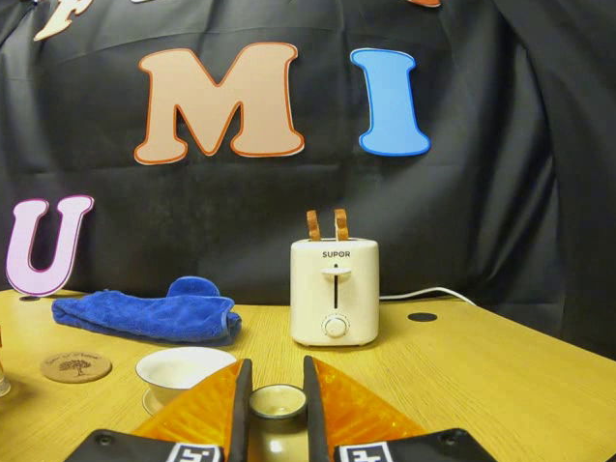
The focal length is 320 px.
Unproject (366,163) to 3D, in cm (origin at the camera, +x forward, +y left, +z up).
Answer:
(65.1, -12.8, 16.5)

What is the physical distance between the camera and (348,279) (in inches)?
16.08

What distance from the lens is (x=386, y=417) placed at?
0.280 ft

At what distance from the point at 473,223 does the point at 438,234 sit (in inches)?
3.56

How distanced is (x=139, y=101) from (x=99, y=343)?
61.0 cm

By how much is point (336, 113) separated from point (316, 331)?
50.9 cm

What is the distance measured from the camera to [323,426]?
0.269ft

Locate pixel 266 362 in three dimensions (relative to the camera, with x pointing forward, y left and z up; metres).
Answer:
(0.369, 0.052, -0.197)

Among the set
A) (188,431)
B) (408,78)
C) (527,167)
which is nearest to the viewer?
(188,431)

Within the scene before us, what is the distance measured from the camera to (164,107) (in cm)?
60.6

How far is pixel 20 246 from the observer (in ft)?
1.92

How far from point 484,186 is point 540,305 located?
1.152ft

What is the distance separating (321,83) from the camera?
0.63 meters

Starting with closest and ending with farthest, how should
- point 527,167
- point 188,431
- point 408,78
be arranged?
point 188,431, point 527,167, point 408,78

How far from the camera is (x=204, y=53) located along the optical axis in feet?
1.99

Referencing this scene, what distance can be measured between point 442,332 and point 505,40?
34.62 inches

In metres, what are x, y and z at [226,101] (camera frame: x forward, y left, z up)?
(0.615, 0.176, 0.326)

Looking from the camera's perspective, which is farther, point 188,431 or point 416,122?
point 416,122

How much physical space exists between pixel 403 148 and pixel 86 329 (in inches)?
29.28

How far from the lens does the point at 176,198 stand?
0.64m

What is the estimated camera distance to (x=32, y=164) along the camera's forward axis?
598mm

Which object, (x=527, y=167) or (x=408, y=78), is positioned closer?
(x=527, y=167)
